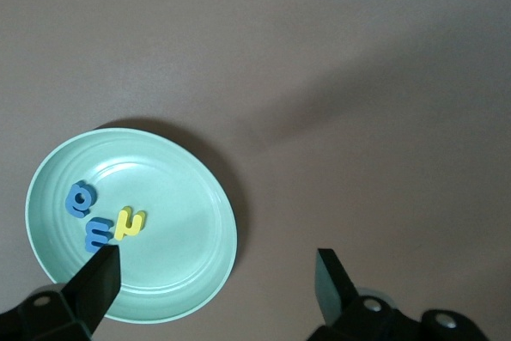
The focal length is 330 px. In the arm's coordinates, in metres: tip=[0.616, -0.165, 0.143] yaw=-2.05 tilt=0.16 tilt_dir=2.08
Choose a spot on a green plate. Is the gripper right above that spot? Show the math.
Green plate: pixel (202, 187)
Where the gripper would land: (242, 171)
Offset right in the image ≈ -0.037 m
Offset up in the image ≈ -0.014 m
Image right, in the arm's axes = (cos(yaw), sin(yaw)) = (cos(-2.05), sin(-2.05)) = (-0.461, -0.887)
Image up, in the arm's axes = (-sin(yaw), cos(yaw)) = (0.887, -0.461)
Move = offset right · image right + offset up · image up = -0.037 · (-0.461, -0.887) + (-0.014) · (0.887, -0.461) = (0.005, 0.039) m
Goal = tip + move = (0.616, -0.165) + (0.005, 0.039) = (0.621, -0.126) m
Length of the move = √(0.005² + 0.039²) = 0.039 m
Lined up (within 0.02 m)? 0.039 ≥ 0.02, so no
